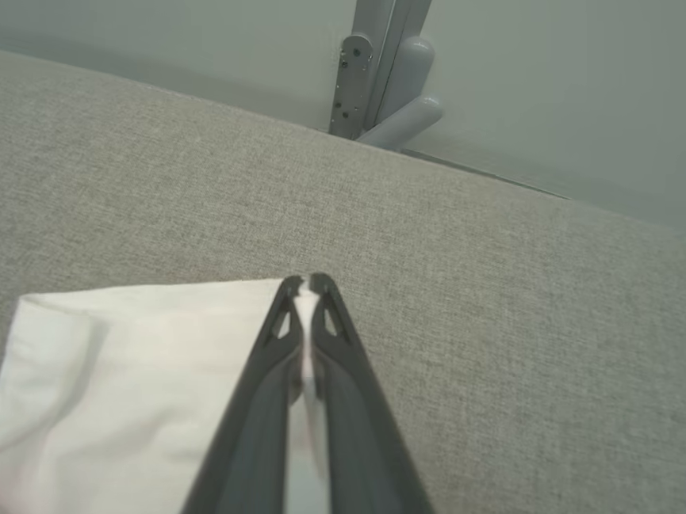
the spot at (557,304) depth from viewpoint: 0.18 metres
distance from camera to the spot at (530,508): 0.14 metres
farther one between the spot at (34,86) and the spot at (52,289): the spot at (34,86)
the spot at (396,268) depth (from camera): 0.17 metres
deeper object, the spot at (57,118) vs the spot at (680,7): the spot at (680,7)
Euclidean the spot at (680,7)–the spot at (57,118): 0.48 metres
